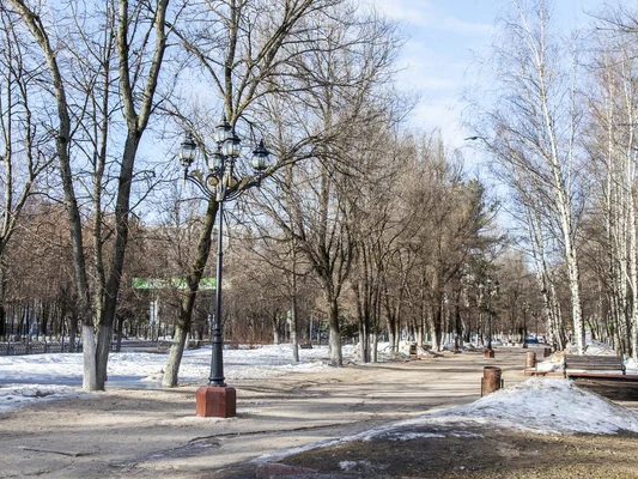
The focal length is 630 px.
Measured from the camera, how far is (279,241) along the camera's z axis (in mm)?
22101

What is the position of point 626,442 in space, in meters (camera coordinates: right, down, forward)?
(3.75, 2.47, 7.64)

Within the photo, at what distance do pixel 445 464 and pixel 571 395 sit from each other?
4868 mm

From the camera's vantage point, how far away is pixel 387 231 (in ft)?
113

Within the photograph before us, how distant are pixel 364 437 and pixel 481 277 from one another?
160 ft

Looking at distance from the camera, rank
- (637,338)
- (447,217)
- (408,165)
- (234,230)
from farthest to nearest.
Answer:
(447,217) → (408,165) → (637,338) → (234,230)

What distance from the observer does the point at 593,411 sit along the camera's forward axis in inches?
373

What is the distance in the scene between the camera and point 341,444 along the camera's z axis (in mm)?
7258

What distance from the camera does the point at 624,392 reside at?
40.5 feet

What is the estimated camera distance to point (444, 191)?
1532 inches

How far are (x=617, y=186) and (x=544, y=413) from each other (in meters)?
17.3

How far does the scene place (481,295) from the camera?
57258 millimetres

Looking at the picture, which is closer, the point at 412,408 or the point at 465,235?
the point at 412,408

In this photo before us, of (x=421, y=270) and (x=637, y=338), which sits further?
(x=421, y=270)

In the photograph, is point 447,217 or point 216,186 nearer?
point 216,186

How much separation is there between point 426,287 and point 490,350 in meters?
6.46

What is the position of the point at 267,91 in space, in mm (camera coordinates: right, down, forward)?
(-1303, -3749, 16098)

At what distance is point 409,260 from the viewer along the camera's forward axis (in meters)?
38.8

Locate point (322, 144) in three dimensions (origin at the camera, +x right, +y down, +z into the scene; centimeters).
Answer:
(10, -250, 1664)

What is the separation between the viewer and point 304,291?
119 feet

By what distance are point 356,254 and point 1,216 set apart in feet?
57.2

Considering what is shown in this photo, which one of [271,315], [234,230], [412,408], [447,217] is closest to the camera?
[412,408]

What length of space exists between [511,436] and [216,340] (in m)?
5.71
